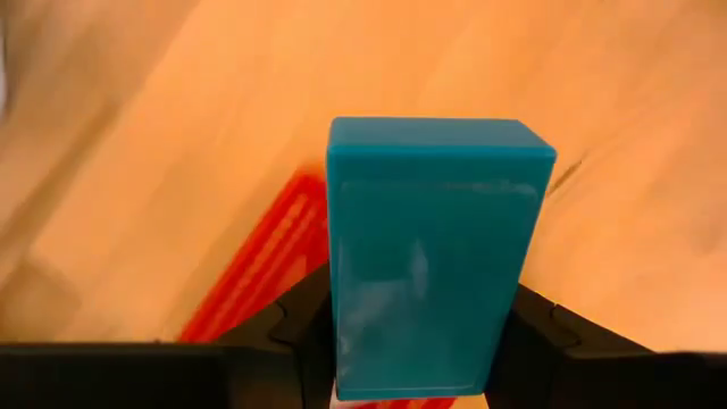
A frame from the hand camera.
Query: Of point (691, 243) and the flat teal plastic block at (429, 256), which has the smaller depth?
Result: The flat teal plastic block at (429, 256)
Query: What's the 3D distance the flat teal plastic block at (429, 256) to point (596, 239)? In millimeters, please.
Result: Approx. 196 mm
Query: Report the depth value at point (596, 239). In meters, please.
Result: Approx. 0.216 m
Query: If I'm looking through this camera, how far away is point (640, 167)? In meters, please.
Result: Approx. 0.217 m
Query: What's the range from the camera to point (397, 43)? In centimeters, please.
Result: Approx. 22.3 cm
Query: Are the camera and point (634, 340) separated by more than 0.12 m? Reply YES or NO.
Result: YES
